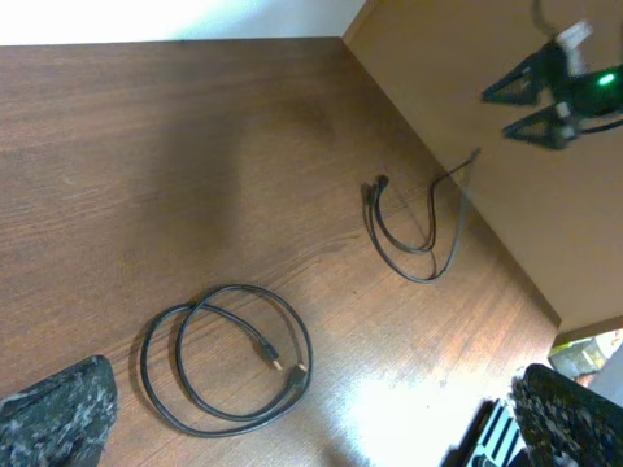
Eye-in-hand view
> At what distance from the camera does the surface at [151, 308] appear in centimetres?
44.3
> What's the camera depth reading for the surface at [370, 323] in centimetres?
58.7
> What's the camera's distance to the surface at [374, 215] in centimetres?
71.2
> Could you work out the distance between the surface at [49, 190] and the surface at [151, 308] in centimetres?
16.6
> Find the depth of the surface at [514, 62]. In centimetres, please.
76.8
